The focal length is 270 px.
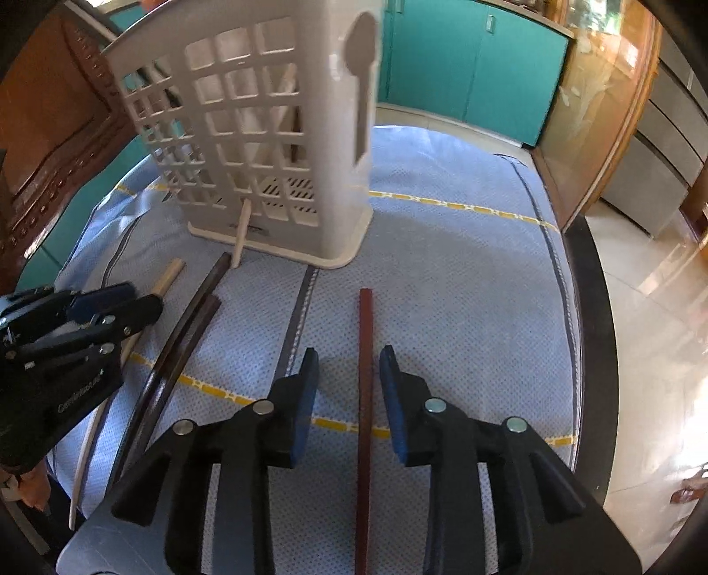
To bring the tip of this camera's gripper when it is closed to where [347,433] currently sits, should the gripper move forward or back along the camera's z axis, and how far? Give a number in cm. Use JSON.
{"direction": "back", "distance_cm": 1.9}

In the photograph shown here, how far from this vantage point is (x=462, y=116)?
1131mm

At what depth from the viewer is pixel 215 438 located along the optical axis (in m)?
0.066

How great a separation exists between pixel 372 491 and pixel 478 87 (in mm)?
1507

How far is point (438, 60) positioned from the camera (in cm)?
91.7

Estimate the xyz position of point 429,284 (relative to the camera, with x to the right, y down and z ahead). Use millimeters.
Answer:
(45, -2, 151)

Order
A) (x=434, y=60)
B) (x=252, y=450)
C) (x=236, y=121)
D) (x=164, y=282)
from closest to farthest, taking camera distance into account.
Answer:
(x=252, y=450)
(x=236, y=121)
(x=164, y=282)
(x=434, y=60)

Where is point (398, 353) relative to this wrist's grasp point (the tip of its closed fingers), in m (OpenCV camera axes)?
(0.022, -0.004, 0.001)

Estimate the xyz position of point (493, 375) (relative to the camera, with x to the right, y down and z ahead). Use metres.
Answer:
(0.073, 0.045, 0.121)

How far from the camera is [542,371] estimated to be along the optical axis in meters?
0.119

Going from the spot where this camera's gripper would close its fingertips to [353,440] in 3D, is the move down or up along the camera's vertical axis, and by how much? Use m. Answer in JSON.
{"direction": "down", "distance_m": 0.032}

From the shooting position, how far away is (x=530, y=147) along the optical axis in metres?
1.111

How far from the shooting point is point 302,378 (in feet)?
0.315

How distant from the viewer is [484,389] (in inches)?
4.64

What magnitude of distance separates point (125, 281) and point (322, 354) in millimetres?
157

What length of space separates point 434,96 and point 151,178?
1392 millimetres

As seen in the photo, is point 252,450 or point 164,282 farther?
point 164,282

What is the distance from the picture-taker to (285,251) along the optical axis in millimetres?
162

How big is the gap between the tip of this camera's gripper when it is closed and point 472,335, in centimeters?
6.5

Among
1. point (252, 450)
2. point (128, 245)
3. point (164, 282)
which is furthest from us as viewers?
point (128, 245)

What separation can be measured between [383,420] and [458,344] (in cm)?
5.4

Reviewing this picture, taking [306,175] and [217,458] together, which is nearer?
[217,458]

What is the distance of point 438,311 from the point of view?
0.464 feet

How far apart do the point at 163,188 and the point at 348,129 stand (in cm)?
20.6

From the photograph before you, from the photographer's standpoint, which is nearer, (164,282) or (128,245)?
(164,282)

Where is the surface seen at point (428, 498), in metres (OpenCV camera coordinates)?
(0.035, 0.095, 0.092)

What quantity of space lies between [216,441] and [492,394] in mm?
123
